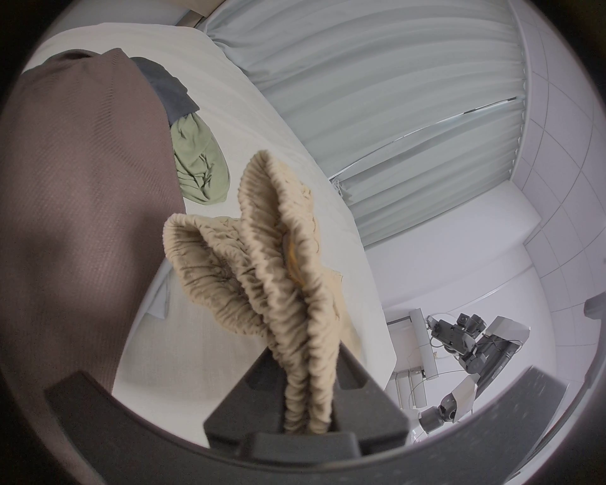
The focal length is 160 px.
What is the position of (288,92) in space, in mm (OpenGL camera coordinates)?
(-85, 929, -786)

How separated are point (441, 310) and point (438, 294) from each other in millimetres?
259

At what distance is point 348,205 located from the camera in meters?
1.68

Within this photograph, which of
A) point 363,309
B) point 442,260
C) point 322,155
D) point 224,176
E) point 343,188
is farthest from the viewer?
point 442,260

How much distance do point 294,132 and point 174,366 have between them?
4.203ft

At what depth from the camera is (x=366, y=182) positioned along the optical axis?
140.0 centimetres

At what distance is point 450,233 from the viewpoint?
171.0 cm

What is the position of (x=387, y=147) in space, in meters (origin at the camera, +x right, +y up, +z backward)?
(0.682, 0.767, -1.117)

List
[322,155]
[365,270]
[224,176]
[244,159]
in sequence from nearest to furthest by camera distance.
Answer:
[224,176]
[244,159]
[365,270]
[322,155]

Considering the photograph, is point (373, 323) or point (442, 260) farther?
point (442, 260)

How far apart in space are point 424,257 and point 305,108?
6.998 ft

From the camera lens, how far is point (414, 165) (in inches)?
48.13

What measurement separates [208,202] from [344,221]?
988mm

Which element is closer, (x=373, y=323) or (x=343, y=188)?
(x=373, y=323)

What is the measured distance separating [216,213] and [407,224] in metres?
2.31

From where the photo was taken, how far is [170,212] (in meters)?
0.13

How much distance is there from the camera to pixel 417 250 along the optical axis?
1.91 metres

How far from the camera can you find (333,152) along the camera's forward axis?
3.854ft

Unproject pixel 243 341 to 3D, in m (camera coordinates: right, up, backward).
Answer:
(-0.069, -0.114, -0.167)

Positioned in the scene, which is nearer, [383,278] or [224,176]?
[224,176]

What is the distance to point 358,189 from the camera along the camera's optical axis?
1480 mm

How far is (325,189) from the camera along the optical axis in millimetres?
1003

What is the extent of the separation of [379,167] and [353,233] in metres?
0.67
